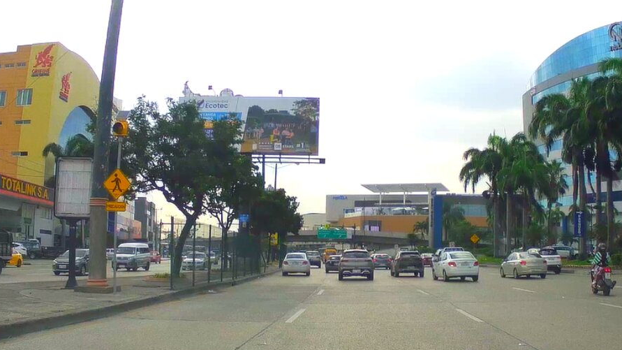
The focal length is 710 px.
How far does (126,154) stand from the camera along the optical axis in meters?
28.5

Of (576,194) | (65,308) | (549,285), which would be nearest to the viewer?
(65,308)

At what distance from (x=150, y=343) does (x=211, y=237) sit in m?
18.5

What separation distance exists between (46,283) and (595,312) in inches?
692

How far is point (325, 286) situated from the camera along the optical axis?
1174 inches

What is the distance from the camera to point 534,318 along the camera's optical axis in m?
15.5

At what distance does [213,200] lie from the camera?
3122 centimetres

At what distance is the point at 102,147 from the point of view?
21.1 metres

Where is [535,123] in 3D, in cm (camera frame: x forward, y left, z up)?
(6038, -1946, 447)

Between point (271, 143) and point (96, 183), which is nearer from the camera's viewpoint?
point (96, 183)

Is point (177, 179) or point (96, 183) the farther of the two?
point (177, 179)

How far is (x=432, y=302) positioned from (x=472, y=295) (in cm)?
346

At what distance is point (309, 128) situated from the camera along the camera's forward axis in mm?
57538

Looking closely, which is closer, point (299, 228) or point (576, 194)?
point (576, 194)

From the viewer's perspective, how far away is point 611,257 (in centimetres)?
4282

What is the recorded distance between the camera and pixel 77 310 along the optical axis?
15.5m

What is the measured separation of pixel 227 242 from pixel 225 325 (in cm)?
2165

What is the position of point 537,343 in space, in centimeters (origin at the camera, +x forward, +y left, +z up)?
(1176, -380, -282)

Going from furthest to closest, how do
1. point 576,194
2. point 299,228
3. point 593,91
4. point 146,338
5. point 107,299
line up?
point 299,228, point 576,194, point 593,91, point 107,299, point 146,338

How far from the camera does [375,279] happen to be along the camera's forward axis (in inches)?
1446

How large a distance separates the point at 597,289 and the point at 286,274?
26012 mm

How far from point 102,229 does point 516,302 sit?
1235 centimetres

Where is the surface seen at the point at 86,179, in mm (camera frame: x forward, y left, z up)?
(22687, 7128, -151)
